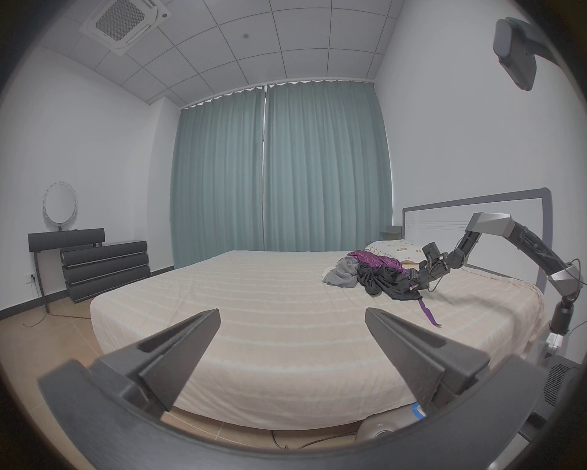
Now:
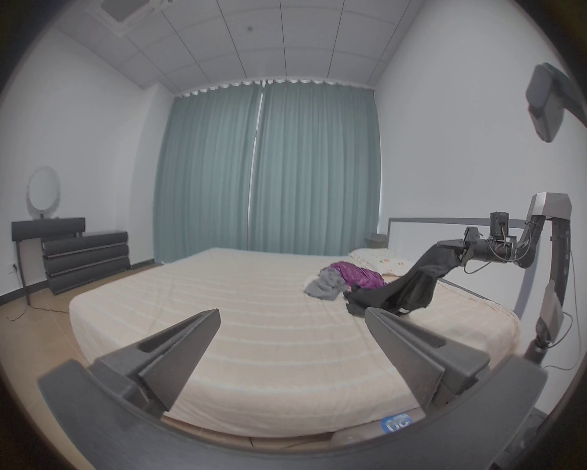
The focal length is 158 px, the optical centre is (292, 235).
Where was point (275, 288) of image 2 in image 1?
[294, 280]
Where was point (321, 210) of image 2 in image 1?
[334, 207]
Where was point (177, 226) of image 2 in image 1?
[194, 233]
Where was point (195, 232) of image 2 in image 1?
[212, 237]
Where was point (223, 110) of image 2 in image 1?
[230, 119]
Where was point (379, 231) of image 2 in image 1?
[394, 223]
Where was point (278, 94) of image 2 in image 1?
[280, 97]
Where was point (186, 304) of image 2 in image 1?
[207, 296]
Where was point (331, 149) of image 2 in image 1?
[338, 145]
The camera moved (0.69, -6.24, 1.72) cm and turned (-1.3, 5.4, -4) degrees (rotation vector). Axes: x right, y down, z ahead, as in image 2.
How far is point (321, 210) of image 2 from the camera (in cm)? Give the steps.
Match in image 1: (334, 207)
Lens distortion: small
With the camera's turn undone = (334, 207) rotated by (1.3, -5.4, 4) degrees = (320, 206)
Parallax in y = 206 - 210 = -4 px, too small to triangulate
Depth ≈ 193.0 cm
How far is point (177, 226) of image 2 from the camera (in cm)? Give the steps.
Match in image 1: (194, 233)
Lens distortion: too large to triangulate
Depth ≈ 199.3 cm
